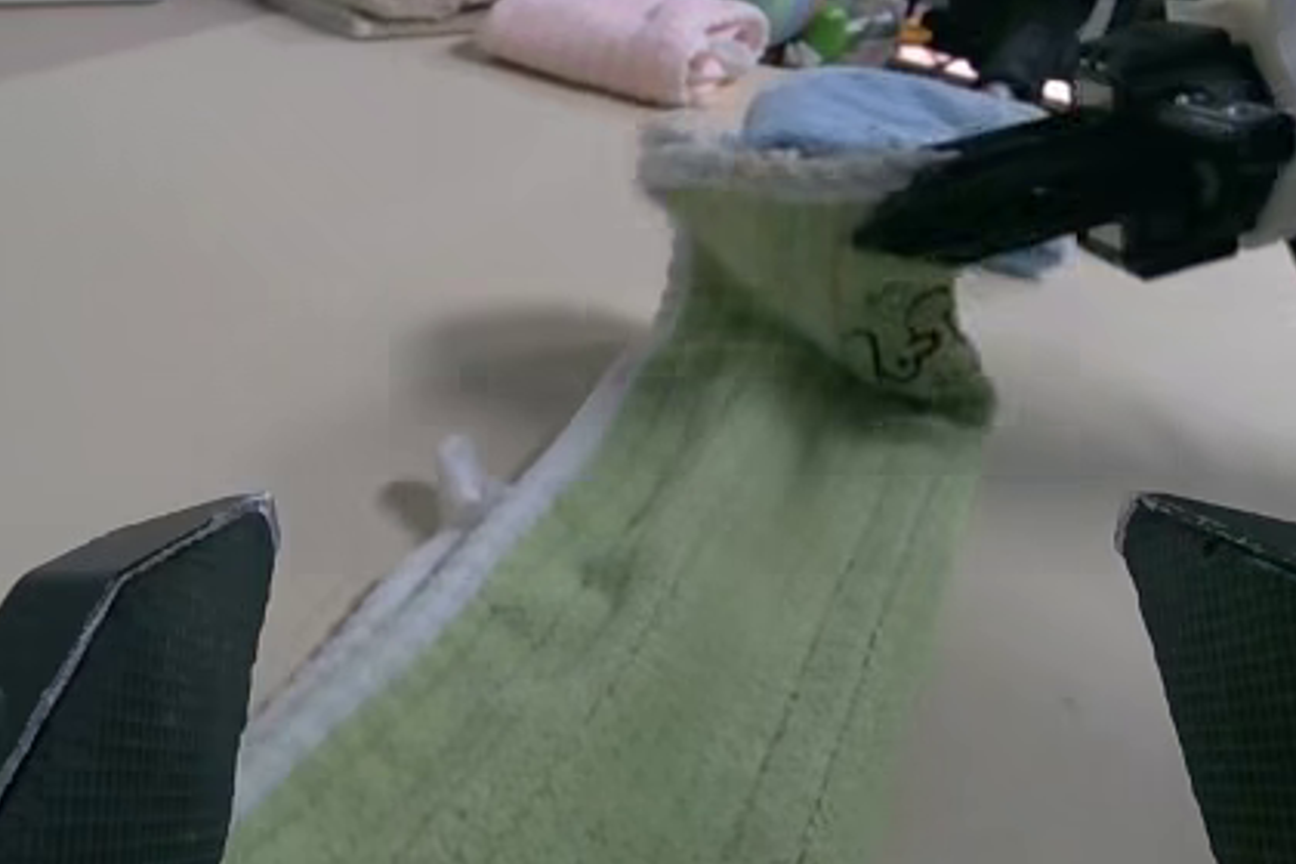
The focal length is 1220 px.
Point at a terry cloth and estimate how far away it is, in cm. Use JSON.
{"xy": [563, 803], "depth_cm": 21.8}
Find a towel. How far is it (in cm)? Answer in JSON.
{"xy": [603, 26], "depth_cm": 69.8}
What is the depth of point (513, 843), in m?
0.208
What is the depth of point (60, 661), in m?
0.067
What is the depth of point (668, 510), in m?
0.310
